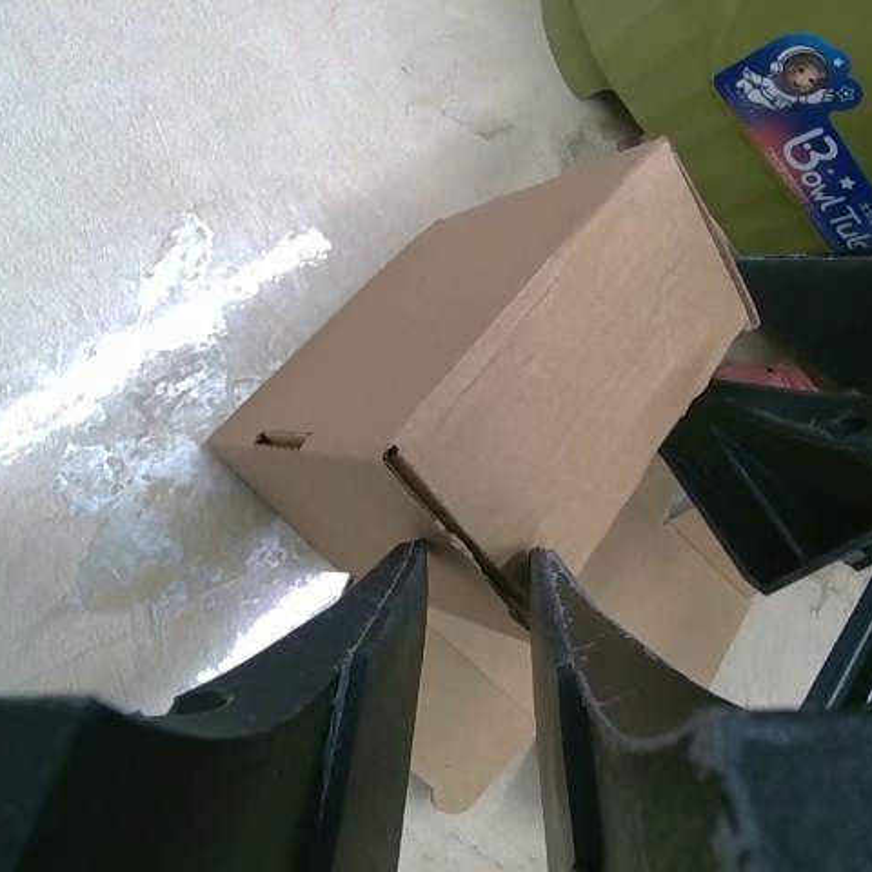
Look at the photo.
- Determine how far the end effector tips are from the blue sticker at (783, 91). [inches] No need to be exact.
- Approx. 8 inches.
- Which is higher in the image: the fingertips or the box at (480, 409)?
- The box at (480, 409).
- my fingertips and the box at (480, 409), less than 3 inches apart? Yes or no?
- Yes.
